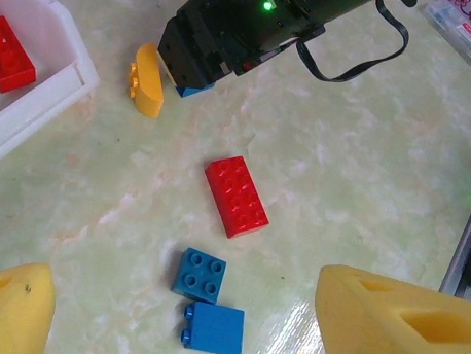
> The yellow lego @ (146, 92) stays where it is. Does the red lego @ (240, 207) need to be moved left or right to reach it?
left
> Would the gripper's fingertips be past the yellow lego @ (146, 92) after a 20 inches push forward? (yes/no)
Yes
